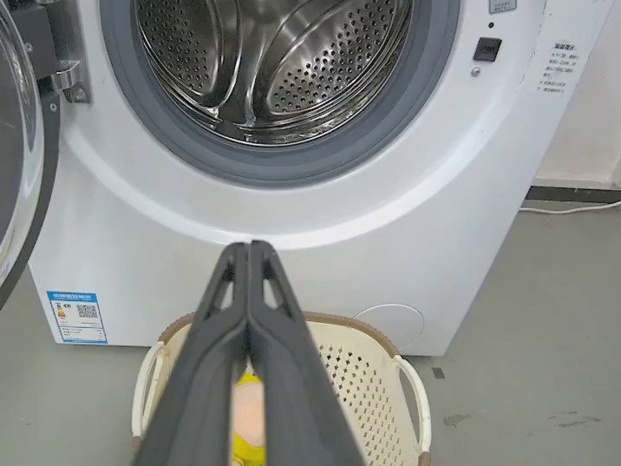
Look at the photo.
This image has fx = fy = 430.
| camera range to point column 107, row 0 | 384 millimetres |
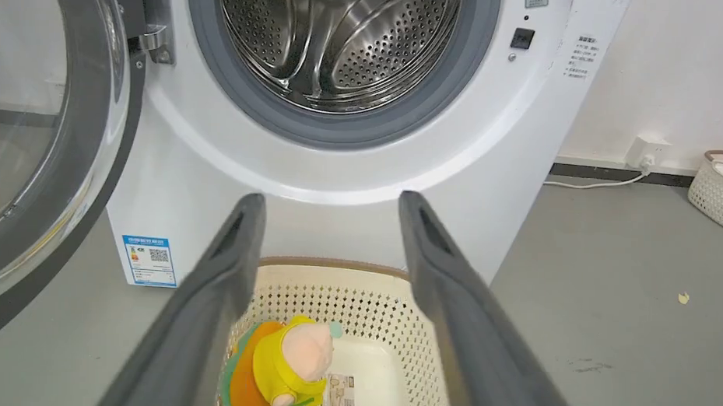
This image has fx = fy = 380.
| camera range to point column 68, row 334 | 555 millimetres |
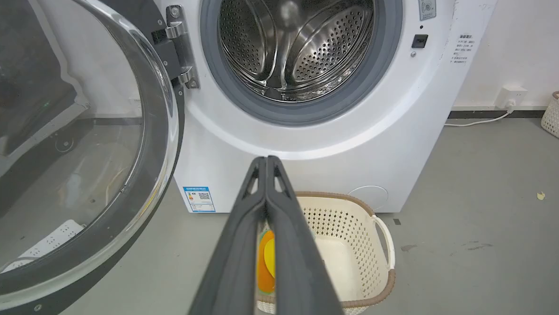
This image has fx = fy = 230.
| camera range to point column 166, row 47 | 357 millimetres |
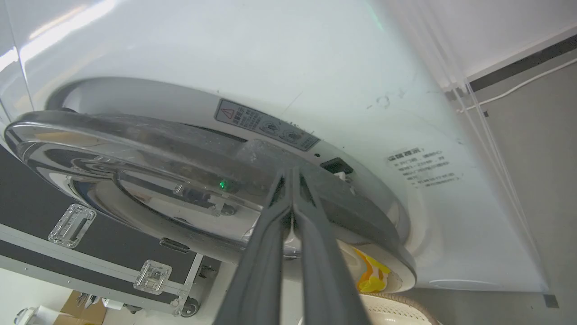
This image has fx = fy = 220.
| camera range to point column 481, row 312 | 381 millimetres |
